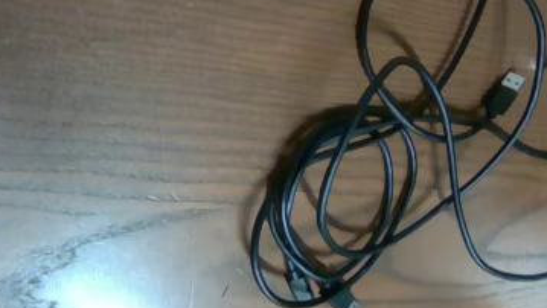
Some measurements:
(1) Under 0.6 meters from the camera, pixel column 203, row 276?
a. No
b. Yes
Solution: b
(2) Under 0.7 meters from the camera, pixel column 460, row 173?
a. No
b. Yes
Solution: b
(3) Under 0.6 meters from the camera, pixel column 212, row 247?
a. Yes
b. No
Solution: a
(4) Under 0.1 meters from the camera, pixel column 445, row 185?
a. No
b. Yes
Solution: a
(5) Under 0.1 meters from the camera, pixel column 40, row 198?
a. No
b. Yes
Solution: a
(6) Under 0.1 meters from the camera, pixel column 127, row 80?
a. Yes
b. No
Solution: b
